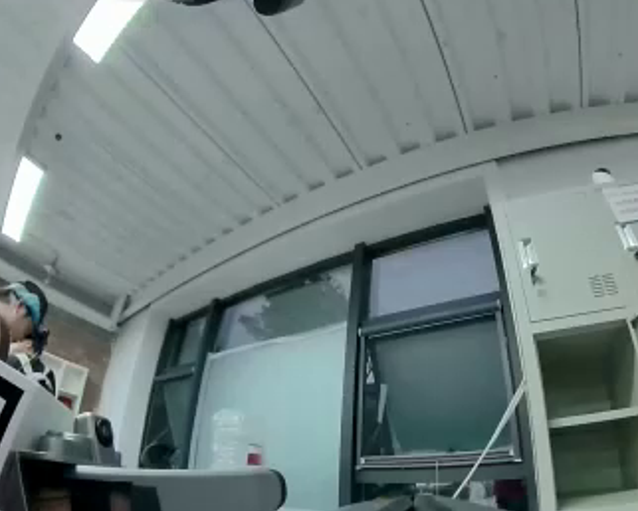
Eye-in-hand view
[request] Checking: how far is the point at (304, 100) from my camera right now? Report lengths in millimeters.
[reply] 1866 millimeters
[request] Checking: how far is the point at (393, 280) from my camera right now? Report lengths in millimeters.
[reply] 2040 millimeters
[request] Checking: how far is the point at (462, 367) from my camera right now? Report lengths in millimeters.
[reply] 1344 millimeters
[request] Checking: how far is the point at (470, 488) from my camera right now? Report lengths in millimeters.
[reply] 983 millimeters
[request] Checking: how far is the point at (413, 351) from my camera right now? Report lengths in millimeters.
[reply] 1582 millimeters
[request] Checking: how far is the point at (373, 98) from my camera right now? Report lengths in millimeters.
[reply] 1789 millimeters
